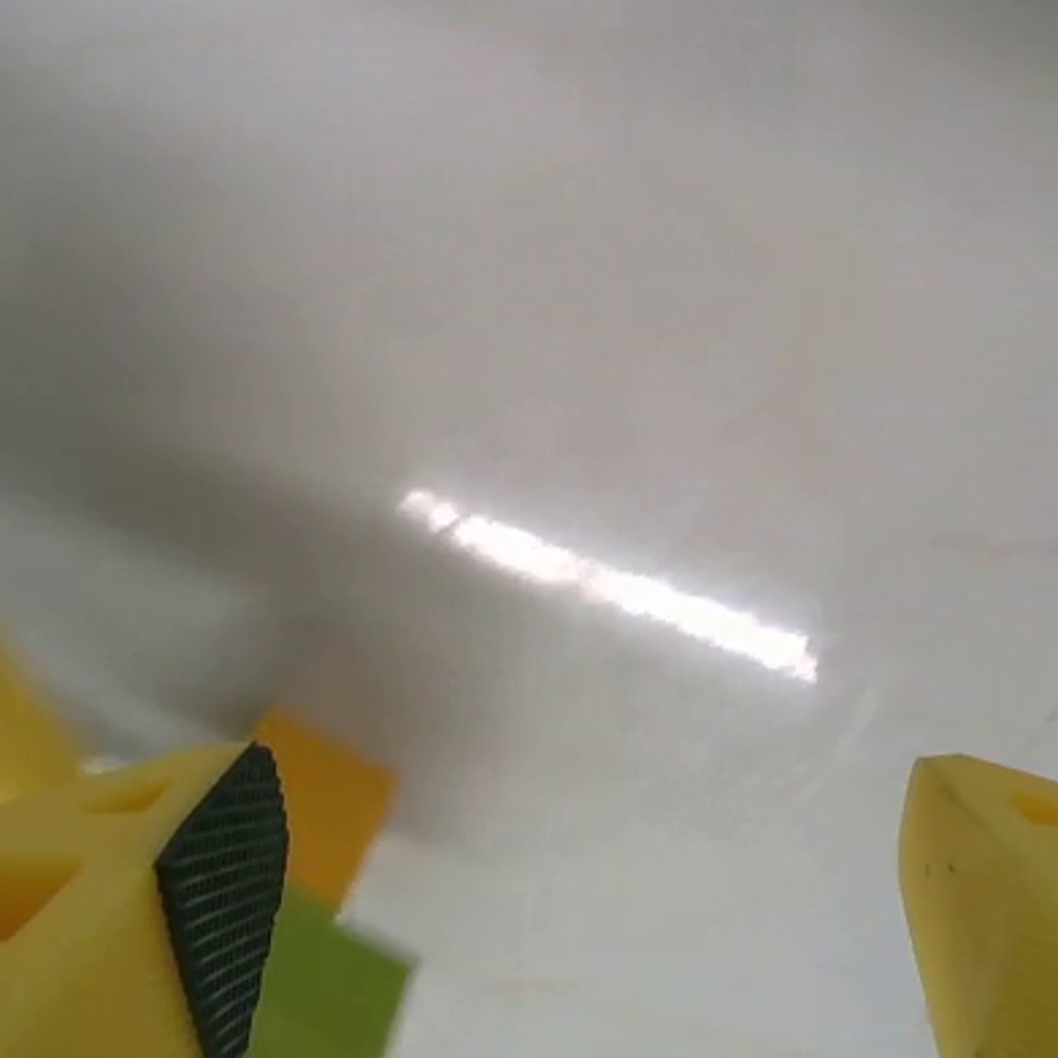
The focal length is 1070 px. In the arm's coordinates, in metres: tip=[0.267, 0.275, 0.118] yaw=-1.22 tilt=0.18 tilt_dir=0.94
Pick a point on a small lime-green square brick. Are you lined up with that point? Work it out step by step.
Small lime-green square brick: at (336, 986)
Going straight down, the gripper lands at: (646, 426)
Offset right in the image ≈ -0.043 m
Offset up in the image ≈ -0.074 m
Image right, in the arm's axes = (cos(yaw), sin(yaw)) = (cos(-1.22), sin(-1.22)) = (0.344, -0.939)
Image up, in the arm's axes = (-sin(yaw), cos(yaw)) = (0.939, 0.344)
Move = offset right × image right + offset up × image up = -0.043 × (0.344, -0.939) + (-0.074) × (0.939, 0.344) = (-0.084, 0.015) m
Goal = tip + move = (0.267, 0.275) + (-0.084, 0.015) = (0.183, 0.290) m
Length of the move = √((-0.084)² + 0.015²) = 0.085 m
Lined up (within 0.02 m)? 0.085 ≥ 0.02, so no
